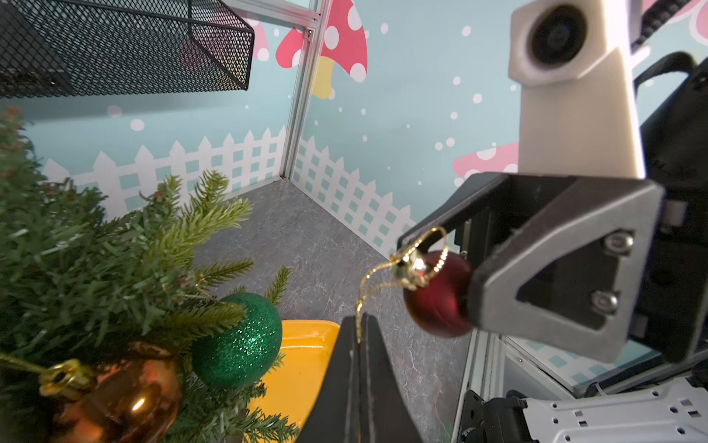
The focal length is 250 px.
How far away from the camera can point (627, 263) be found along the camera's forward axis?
0.09m

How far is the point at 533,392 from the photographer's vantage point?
1.938ft

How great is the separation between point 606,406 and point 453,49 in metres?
0.59

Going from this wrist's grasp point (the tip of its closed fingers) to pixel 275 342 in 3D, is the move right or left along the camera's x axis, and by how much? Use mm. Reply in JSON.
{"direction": "left", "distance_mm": 55}

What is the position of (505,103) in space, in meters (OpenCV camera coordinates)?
(0.296, -0.209, 0.495)

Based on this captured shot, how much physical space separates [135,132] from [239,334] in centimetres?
50.0

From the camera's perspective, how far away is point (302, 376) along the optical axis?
431 mm

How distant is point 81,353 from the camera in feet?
0.36

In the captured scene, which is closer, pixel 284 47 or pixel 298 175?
pixel 284 47

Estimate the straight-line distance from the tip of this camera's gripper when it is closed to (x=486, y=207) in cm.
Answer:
8.7

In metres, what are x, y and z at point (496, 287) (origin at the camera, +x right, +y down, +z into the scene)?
(0.040, 0.019, 0.071)

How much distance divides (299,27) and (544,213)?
72.4 cm

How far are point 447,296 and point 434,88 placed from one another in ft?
1.88

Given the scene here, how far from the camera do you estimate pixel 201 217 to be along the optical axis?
0.14m

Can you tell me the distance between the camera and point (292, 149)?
0.82 metres

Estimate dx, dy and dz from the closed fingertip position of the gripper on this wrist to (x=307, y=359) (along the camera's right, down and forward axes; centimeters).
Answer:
(-9.1, 19.6, 35.7)

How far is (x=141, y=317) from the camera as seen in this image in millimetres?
108

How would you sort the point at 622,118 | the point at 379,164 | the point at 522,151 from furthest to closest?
1. the point at 379,164
2. the point at 522,151
3. the point at 622,118

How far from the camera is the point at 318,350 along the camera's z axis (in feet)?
1.55

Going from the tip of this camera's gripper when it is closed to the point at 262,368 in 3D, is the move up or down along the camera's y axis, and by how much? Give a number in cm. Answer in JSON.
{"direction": "down", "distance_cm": 4.2}

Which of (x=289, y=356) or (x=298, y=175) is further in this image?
(x=298, y=175)

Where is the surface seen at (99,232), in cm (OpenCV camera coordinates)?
(-12.5, 0.8, 12.0)

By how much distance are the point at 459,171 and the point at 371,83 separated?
11.69 inches

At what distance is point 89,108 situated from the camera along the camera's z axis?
38.6cm

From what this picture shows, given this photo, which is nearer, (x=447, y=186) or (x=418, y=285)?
(x=418, y=285)

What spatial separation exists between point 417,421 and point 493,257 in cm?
50.4

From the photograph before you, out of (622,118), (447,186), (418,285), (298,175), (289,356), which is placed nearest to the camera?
(418,285)
